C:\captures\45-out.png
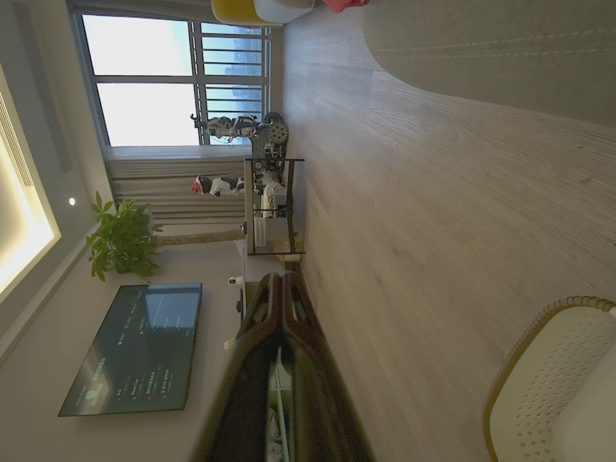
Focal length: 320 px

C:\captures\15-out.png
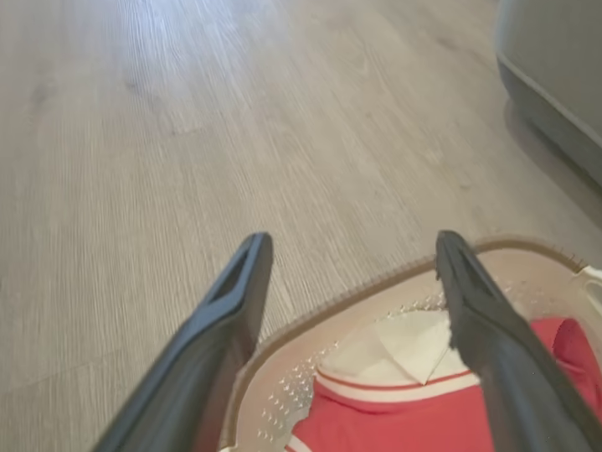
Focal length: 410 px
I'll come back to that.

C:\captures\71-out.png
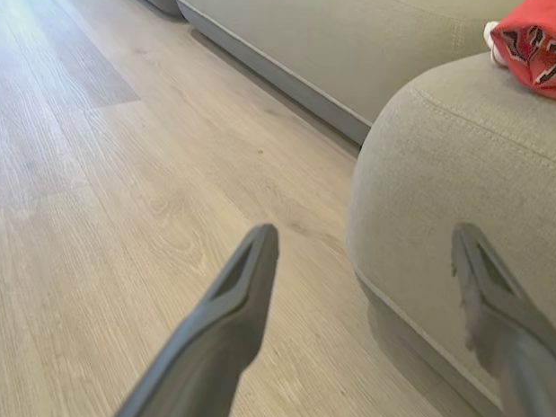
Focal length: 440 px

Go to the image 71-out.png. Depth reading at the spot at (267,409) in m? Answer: 0.51 meters from the camera.
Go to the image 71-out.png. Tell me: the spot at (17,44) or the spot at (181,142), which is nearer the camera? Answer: the spot at (181,142)
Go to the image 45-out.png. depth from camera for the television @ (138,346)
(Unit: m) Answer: Maybe 2.38 meters.
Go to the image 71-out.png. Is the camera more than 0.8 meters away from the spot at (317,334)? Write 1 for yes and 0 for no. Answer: 0
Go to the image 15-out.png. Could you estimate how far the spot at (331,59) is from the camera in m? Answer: Estimated at 0.72 meters.
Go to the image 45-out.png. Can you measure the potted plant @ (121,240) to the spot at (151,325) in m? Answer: Best guess: 1.17 meters.
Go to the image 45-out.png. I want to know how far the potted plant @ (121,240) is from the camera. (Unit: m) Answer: Around 3.21 meters.
